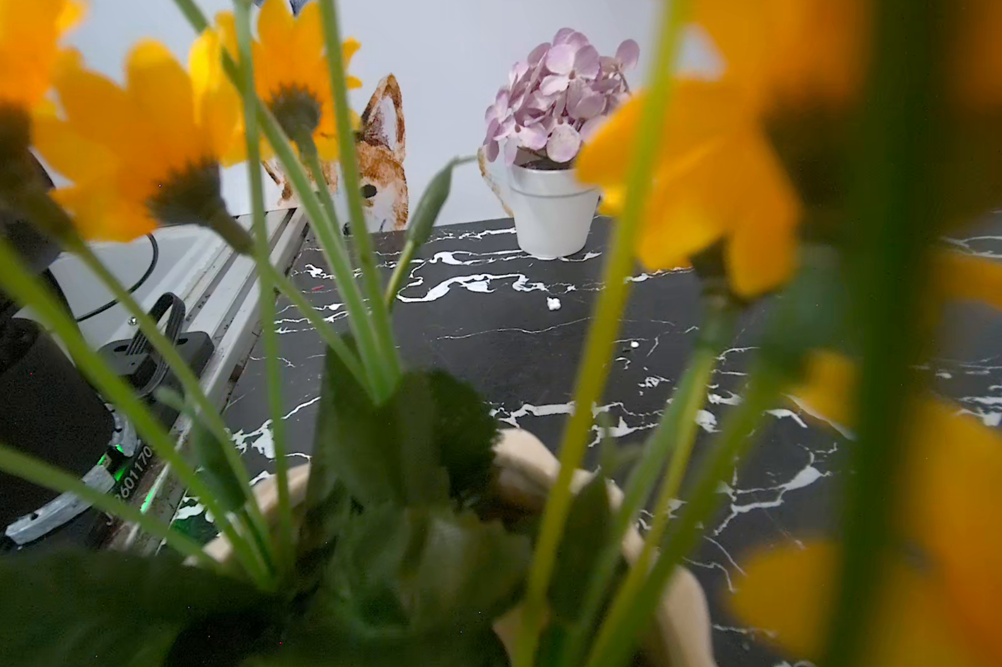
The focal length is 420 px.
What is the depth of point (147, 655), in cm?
6.6
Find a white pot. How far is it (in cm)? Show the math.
Location: (555, 203)
Opposite edges: (547, 258), (553, 170)
Span in pixels = √((553 - 547)² + (258 - 170)²) = 88 px
Actual span ≈ 5.6 cm
Depth = focal length · actual span / span in pixels = 420 · 5.6 / 88 = 26.7 cm
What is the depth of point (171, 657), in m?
0.067
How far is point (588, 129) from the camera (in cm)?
25.1
